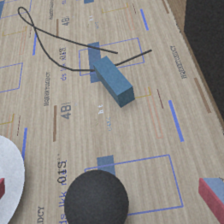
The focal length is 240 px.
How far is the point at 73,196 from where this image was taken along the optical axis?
0.237 metres

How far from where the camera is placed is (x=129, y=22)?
1.441ft

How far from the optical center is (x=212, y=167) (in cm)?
29.0

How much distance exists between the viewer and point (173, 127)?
12.67 inches

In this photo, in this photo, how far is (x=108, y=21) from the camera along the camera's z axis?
1.482ft

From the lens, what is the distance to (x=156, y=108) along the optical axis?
0.340 metres

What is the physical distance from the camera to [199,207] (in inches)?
10.73
